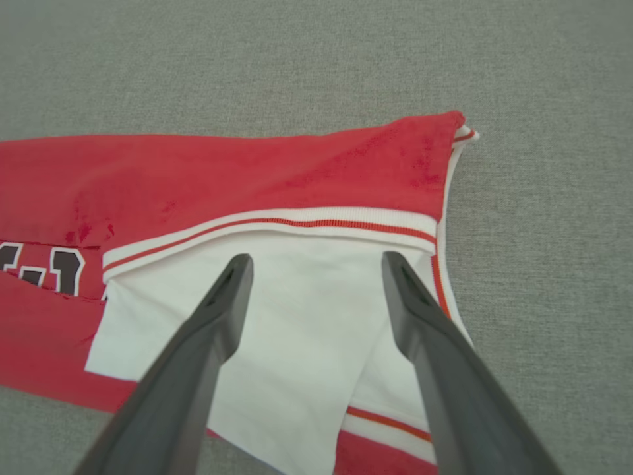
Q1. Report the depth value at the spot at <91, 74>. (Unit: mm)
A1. 246

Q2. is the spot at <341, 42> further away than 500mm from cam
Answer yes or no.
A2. no

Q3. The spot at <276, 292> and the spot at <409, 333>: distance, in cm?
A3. 9.4

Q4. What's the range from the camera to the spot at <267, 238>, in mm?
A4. 165

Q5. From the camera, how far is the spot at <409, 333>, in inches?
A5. 3.2

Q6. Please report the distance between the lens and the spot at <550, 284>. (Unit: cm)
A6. 16.1

